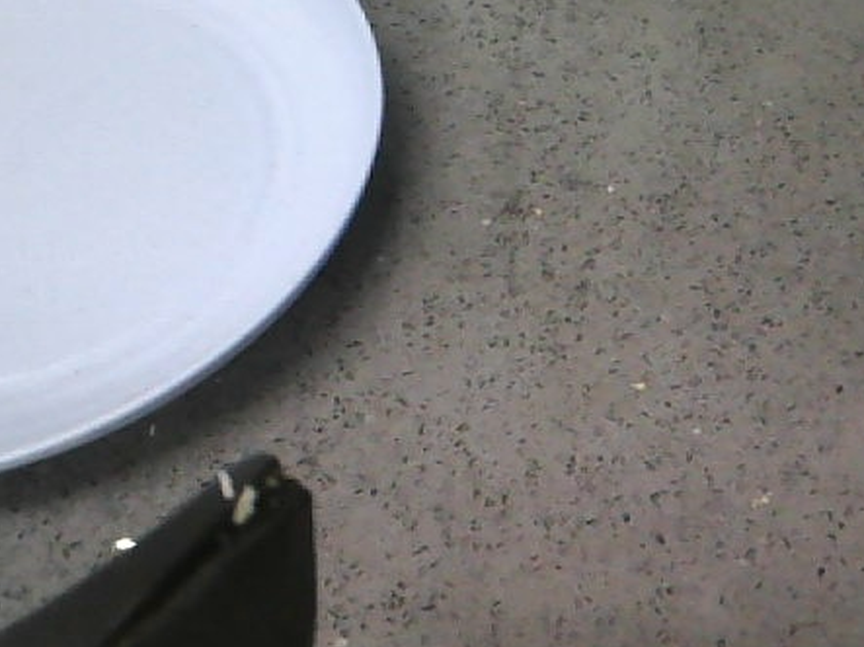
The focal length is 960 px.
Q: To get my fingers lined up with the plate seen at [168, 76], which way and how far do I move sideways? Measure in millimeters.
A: left 140 millimeters
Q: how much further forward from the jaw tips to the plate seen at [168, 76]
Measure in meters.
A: 0.226 meters
